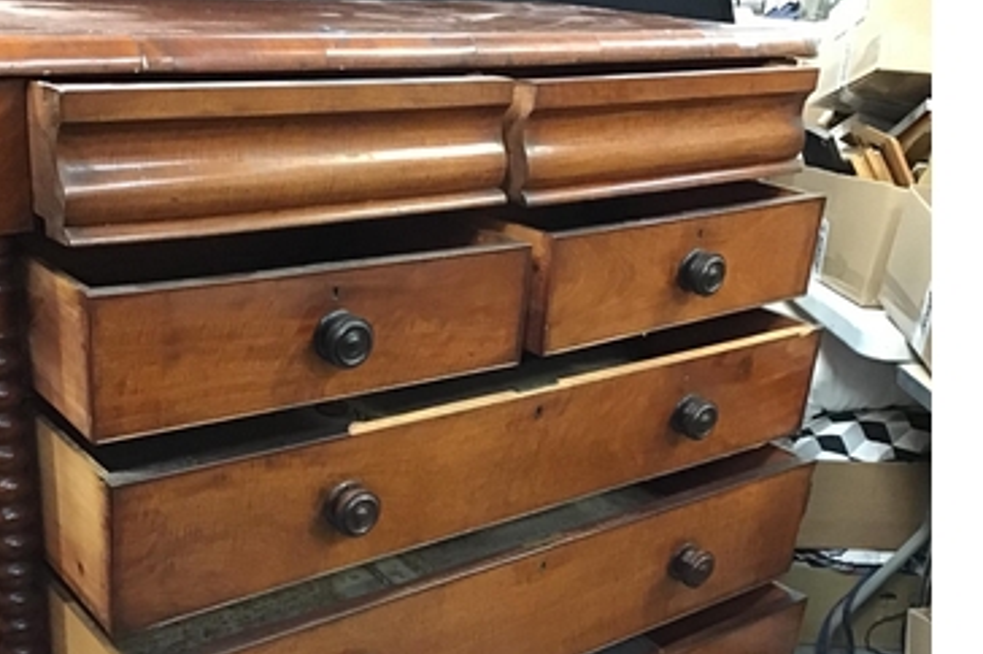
Measured from the camera, the closer of the drawer front near [401, 476] and the spot at [897, 260] is the drawer front near [401, 476].
The spot at [897, 260] and the chest of drawers near [333, 463] are one hundred twenty-nine centimetres apart.
Seen from the camera, the chest of drawers near [333, 463] lies at a depth of two hundred eleven centimetres.
The z-distance from the camera to the spot at [103, 555] is one hundred ninety-nine centimetres.
The estimated depth of the spot at [438, 231] from the camera is two hundred thirty-one centimetres.
The spot at [401, 495] appears at a camera distance of two hundred nineteen centimetres.
Measured in 3D, the distance from the spot at [103, 555] to the drawer front near [401, 476] is thirty-eight centimetres.
